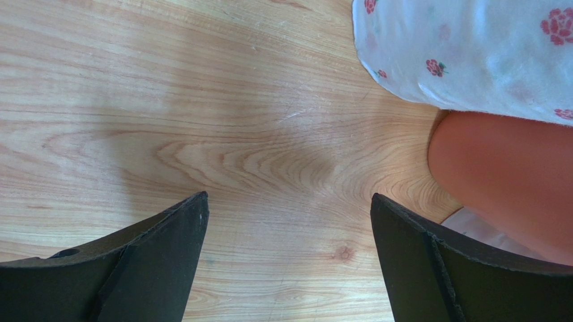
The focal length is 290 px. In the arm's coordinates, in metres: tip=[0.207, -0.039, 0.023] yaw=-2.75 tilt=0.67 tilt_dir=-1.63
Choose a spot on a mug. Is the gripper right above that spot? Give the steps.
Mug: at (501, 181)
Where the gripper would land: (278, 188)
Error right in the picture ~ 0.098 m
Error up in the picture ~ 0.014 m
Picture right, in the arm's axes = (cos(yaw), sin(yaw)) = (cos(-2.75), sin(-2.75)) = (-0.924, -0.382)
Picture up, in the arm's axes = (-sin(yaw), cos(yaw)) = (0.382, -0.924)
Move = error right * picture right + error up * picture up = 0.098 * (-0.924, -0.382) + 0.014 * (0.382, -0.924) = (-0.085, -0.050) m
Goal = tip + move = (0.207, -0.039) + (-0.085, -0.050) = (0.122, -0.089) m
Length of the move = sqrt((-0.085)**2 + (-0.050)**2) = 0.099 m
Lined up (within 0.02 m)? 0.099 >= 0.02, so no
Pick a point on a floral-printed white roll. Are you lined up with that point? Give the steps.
Floral-printed white roll: at (471, 54)
Where the gripper would land: (278, 188)
Error right in the picture ~ 0.048 m
Error up in the picture ~ 0.069 m
Picture right, in the arm's axes = (cos(yaw), sin(yaw)) = (cos(-2.75), sin(-2.75)) = (-0.924, -0.382)
Picture up, in the arm's axes = (-sin(yaw), cos(yaw)) = (0.382, -0.924)
Move = error right * picture right + error up * picture up = 0.048 * (-0.924, -0.382) + 0.069 * (0.382, -0.924) = (-0.018, -0.082) m
Goal = tip + move = (0.207, -0.039) + (-0.018, -0.082) = (0.189, -0.121) m
Length of the move = sqrt((-0.018)**2 + (-0.082)**2) = 0.084 m
Lined up (within 0.02 m)? 0.084 >= 0.02, so no
